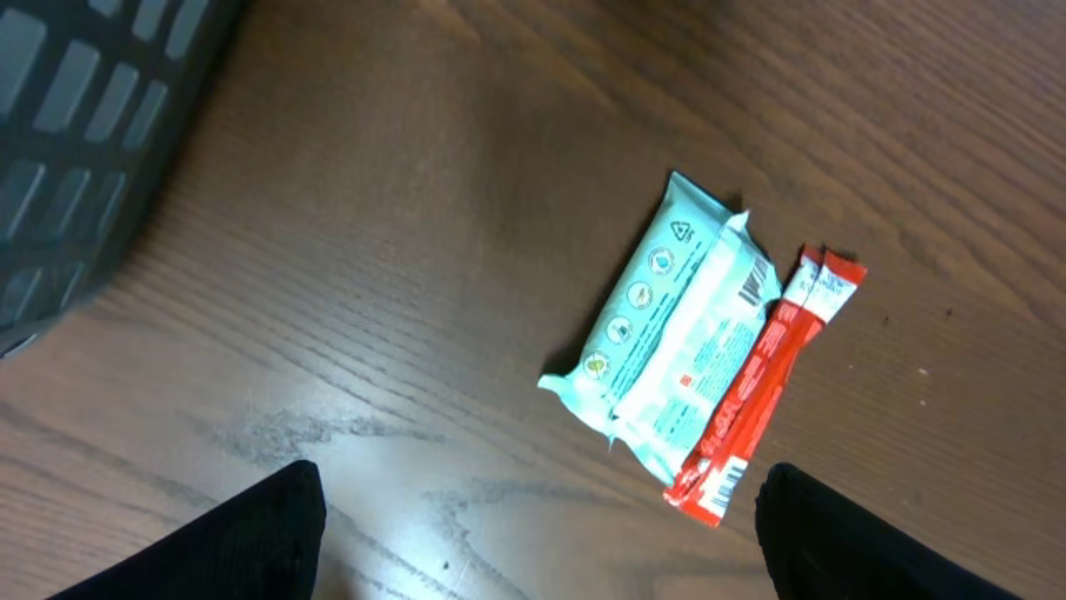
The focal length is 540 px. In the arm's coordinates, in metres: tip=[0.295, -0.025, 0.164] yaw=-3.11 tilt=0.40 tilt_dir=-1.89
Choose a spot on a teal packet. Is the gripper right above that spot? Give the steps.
Teal packet: pixel (683, 317)
Spot straight below the gripper: (482, 339)
Offset right in the image ≈ 0.091 m
Offset up in the image ≈ 0.014 m
Image right, in the arm's axes = (cos(yaw), sin(yaw)) = (cos(-3.11), sin(-3.11)) = (-1.000, -0.032)
Image up, in the arm's axes = (-sin(yaw), cos(yaw)) = (0.032, -1.000)
Move = offset right * image right + offset up * image up = 0.091 * (-1.000, -0.032) + 0.014 * (0.032, -1.000) = (-0.091, -0.017) m
New position = tip + move = (0.295, -0.025) + (-0.091, -0.017) = (0.204, -0.042) m
Distance to move = sqrt((-0.091)^2 + (-0.017)^2) = 0.093 m
Lined up (within 0.02 m)? 0.093 >= 0.02, so no
